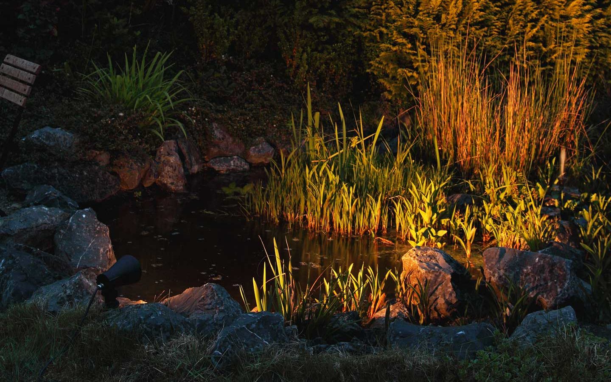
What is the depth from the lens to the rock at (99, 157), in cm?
675.0
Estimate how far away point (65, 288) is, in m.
3.705
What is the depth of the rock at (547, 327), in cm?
341.2
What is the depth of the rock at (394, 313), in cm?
400.8
